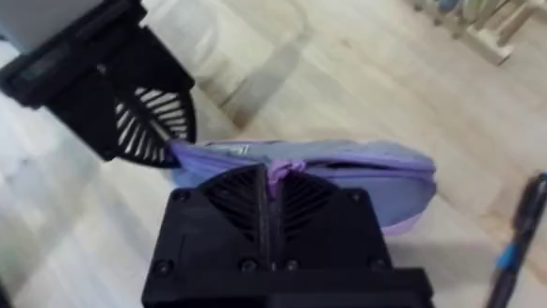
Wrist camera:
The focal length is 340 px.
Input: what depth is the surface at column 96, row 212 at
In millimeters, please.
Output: 355 mm.
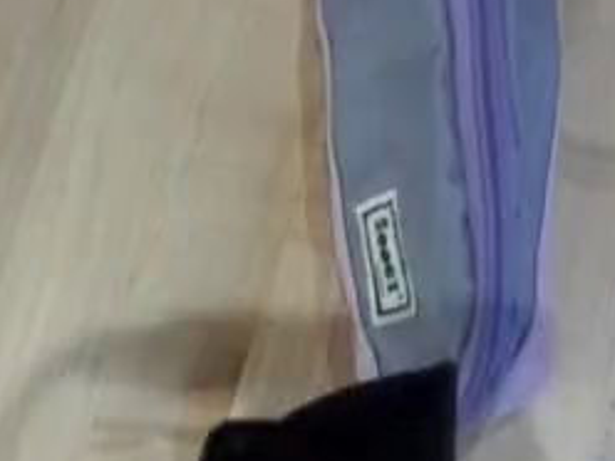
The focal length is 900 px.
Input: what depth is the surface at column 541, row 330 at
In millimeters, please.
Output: 335 mm.
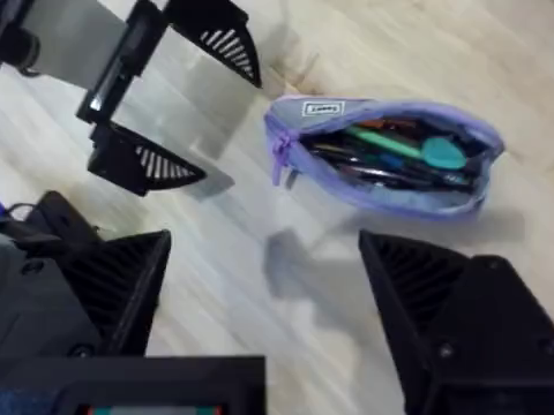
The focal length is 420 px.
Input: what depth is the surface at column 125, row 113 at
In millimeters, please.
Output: 506 mm.
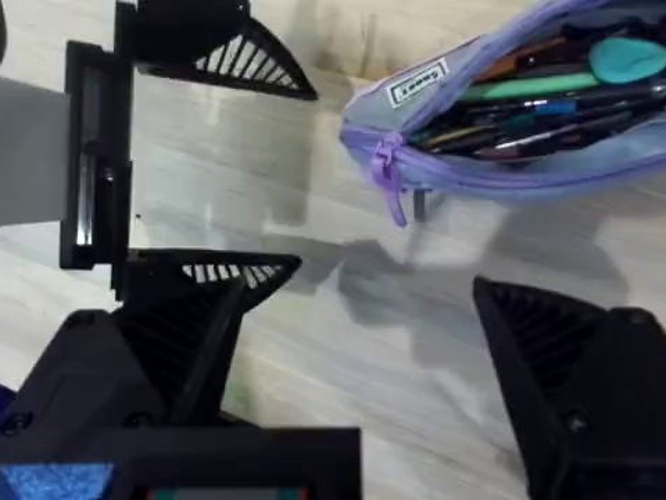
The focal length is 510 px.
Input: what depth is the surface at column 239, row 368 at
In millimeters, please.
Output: 426 mm.
